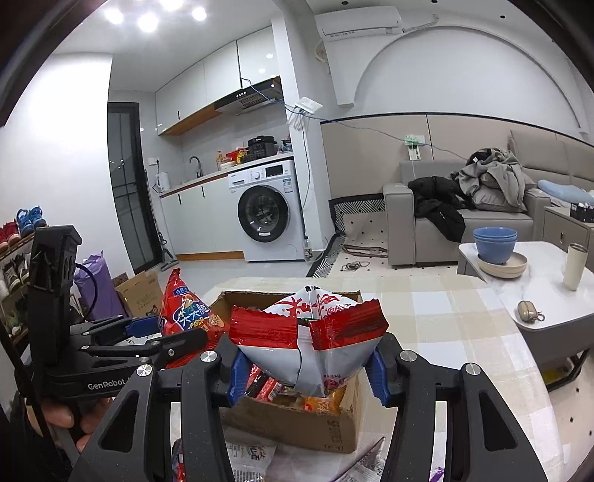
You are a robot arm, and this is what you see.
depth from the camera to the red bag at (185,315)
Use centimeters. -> 18
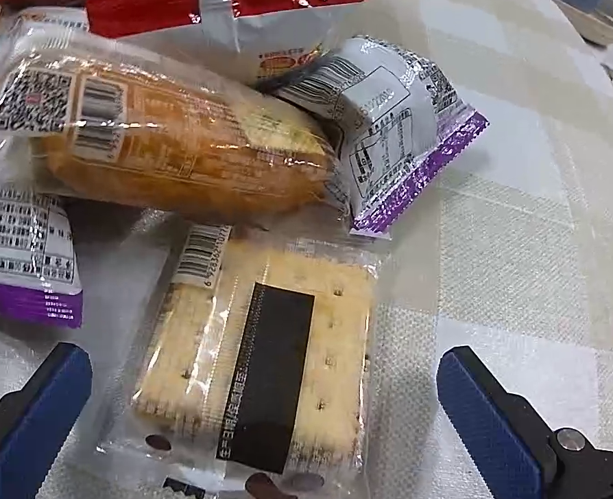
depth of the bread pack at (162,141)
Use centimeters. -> 11
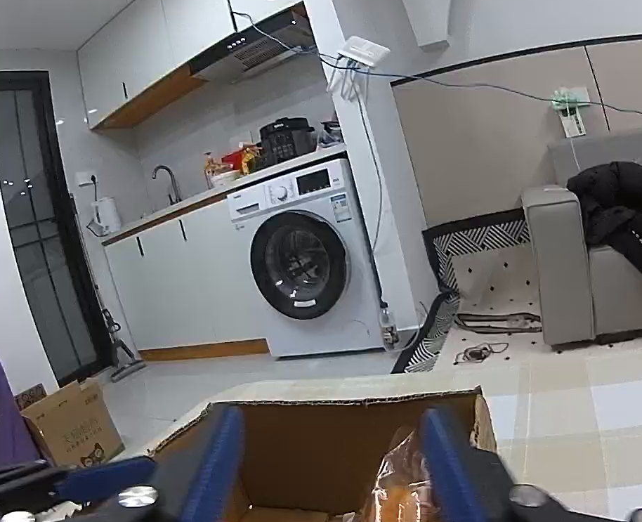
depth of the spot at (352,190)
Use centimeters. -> 213
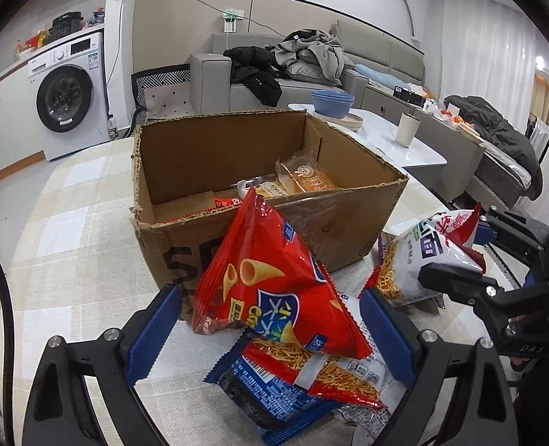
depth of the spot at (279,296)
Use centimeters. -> 12
